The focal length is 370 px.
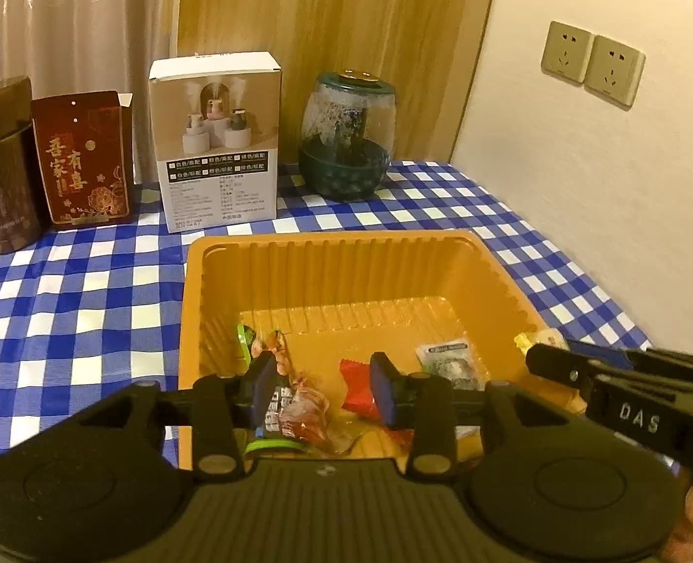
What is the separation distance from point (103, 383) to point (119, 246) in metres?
0.183

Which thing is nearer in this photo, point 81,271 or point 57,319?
point 57,319

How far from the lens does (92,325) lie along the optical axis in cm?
26.9

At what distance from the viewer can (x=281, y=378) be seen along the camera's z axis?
0.248m

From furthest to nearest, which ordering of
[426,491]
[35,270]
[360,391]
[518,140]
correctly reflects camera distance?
[518,140] → [35,270] → [360,391] → [426,491]

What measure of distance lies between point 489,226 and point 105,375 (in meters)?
0.521

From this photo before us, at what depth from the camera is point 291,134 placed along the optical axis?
515 mm

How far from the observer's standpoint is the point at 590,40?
13.98 inches

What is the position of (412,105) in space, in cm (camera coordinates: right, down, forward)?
(11.8, -30.4, 57.7)

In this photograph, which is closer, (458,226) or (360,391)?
(360,391)

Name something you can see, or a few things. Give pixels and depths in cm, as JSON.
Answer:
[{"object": "grey packet", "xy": [448, 358], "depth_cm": 29.1}, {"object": "dark red packet", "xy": [303, 412], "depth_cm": 23.2}, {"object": "orange tray", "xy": [335, 250], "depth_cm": 32.0}, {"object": "red box", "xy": [85, 157], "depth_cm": 30.9}, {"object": "red wrapper", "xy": [359, 390], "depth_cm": 25.5}, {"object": "white carton", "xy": [217, 137], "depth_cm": 34.1}]

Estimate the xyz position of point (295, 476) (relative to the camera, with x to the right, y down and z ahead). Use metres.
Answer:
(-0.008, 0.035, 0.058)

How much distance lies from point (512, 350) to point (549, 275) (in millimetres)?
221

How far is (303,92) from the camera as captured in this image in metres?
0.481

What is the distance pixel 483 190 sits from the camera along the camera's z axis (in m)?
0.620

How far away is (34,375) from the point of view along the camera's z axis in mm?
213

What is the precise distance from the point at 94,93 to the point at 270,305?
28.8 centimetres

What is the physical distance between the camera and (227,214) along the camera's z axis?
1.341 ft
